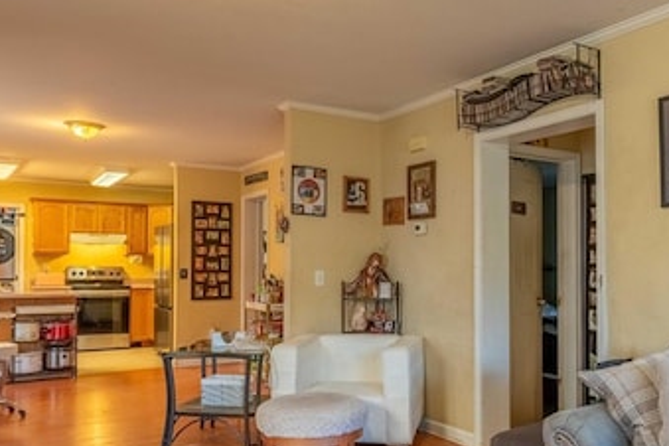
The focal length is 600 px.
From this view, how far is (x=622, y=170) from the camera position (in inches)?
118

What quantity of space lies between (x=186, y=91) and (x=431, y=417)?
9.60ft

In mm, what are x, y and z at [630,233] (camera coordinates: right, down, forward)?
(1513, 56, 2928)

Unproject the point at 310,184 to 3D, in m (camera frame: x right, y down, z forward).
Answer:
(-0.16, -0.27, 4.60)

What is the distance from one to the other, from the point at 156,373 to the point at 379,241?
3482mm

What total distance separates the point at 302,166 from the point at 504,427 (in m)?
2.39

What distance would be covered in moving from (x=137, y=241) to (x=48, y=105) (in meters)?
4.56

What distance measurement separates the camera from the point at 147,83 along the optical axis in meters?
4.36

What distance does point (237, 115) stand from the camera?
5.13 metres

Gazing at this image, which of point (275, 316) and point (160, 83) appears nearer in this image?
point (160, 83)

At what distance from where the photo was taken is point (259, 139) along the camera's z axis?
19.8 ft

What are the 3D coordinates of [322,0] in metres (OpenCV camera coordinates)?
(-0.04, -1.02, 2.95)

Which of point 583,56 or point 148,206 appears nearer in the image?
point 583,56

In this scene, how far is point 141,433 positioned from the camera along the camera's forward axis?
434cm

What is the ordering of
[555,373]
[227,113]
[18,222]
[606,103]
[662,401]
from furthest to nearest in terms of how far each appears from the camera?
[18,222], [227,113], [555,373], [606,103], [662,401]

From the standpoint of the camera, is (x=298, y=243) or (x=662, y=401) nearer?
(x=662, y=401)

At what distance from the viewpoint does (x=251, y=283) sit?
24.9 feet

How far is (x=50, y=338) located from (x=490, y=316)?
197 inches

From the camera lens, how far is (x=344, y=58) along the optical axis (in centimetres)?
369

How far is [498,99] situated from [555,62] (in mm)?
445

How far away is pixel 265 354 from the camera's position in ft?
13.2

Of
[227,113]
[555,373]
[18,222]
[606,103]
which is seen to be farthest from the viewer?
[18,222]

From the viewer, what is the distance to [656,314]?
9.03 feet
